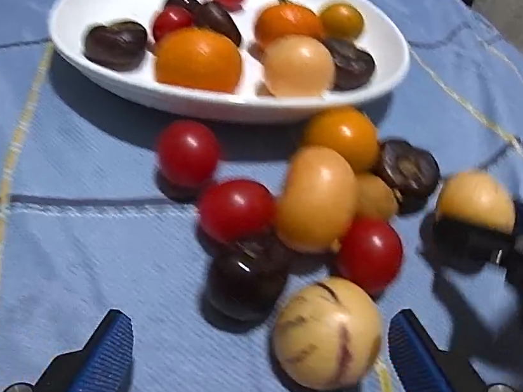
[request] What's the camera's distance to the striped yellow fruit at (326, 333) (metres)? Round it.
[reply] 0.12 metres
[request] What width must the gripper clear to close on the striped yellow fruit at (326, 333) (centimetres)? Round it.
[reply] 4 centimetres
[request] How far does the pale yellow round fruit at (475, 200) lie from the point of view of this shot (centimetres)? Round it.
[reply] 16 centimetres
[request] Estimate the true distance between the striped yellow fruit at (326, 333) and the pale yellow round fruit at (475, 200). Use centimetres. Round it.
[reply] 10 centimetres
